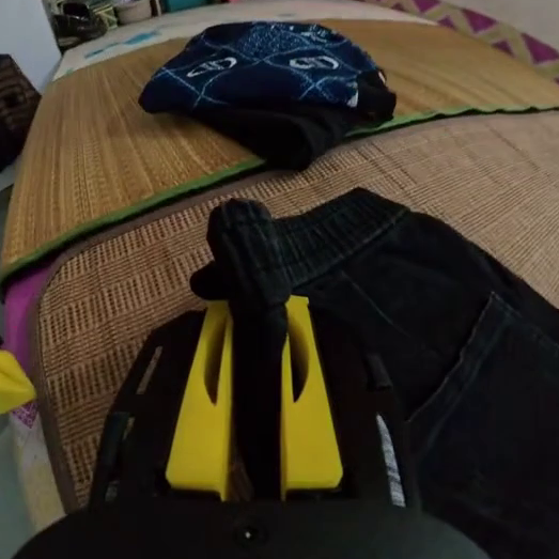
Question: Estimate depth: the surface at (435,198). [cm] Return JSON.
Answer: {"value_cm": 35.9}

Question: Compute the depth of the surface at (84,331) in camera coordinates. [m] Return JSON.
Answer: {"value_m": 0.264}

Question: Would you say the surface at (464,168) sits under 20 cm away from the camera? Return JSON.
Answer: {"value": false}

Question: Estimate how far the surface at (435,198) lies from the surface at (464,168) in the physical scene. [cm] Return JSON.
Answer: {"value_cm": 11.3}

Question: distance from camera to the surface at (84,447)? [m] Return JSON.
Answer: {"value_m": 0.201}

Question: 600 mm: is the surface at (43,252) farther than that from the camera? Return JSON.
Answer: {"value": false}

